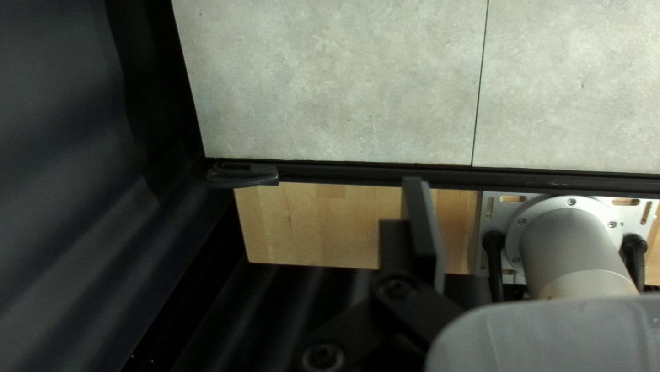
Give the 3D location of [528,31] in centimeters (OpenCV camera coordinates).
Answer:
(18.2, -14.1, 44.7)

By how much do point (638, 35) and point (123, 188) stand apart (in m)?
0.643

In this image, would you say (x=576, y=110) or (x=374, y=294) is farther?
(x=576, y=110)

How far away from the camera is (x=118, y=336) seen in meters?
0.760

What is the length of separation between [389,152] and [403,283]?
43.4cm

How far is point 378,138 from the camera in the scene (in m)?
0.528

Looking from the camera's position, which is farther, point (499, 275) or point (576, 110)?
point (499, 275)

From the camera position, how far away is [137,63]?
678 mm

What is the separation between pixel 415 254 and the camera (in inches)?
4.31

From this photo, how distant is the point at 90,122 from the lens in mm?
609

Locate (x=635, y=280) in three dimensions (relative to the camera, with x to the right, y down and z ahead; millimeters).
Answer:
(332, 102, 516)

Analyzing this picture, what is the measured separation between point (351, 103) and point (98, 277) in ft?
1.420

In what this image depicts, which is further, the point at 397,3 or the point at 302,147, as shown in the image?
the point at 302,147

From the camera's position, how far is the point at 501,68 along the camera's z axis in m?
0.468

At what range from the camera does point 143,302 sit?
2.687 ft

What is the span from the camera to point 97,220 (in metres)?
0.663

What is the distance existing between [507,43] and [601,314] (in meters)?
0.428

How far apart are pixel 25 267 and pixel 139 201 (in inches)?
8.70

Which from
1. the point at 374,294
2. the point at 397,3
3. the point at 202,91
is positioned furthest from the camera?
the point at 202,91

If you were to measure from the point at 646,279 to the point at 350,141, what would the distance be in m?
0.378

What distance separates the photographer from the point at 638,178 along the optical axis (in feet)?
1.615

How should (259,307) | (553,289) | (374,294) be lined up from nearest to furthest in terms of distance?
(374,294) < (553,289) < (259,307)

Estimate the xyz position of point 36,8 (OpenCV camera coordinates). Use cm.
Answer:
(-28.5, -17.2, 49.9)
